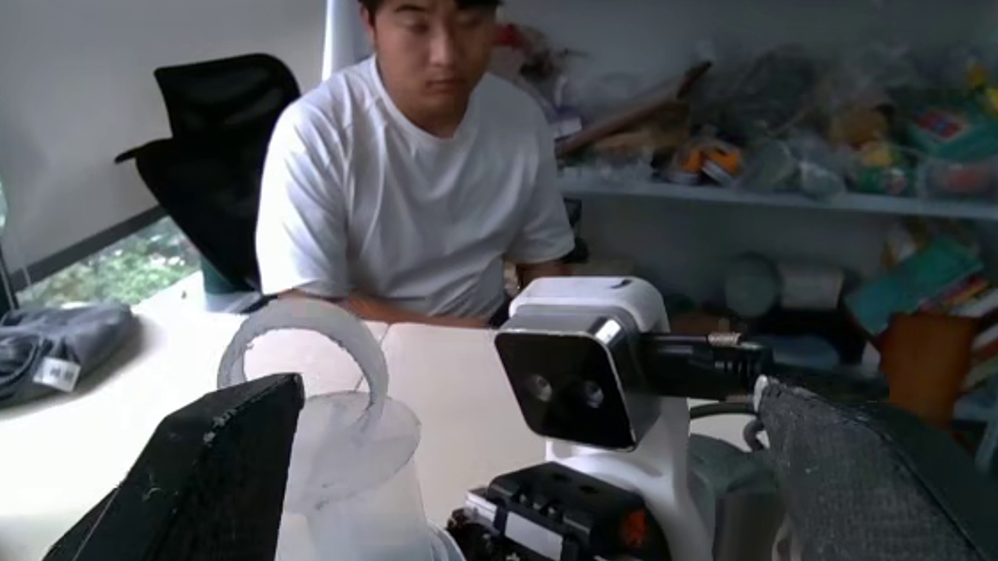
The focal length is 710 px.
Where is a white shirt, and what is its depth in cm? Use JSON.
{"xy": [385, 211], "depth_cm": 99.3}
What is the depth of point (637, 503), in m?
0.197
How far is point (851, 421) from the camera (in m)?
0.080
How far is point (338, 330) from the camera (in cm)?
14.3
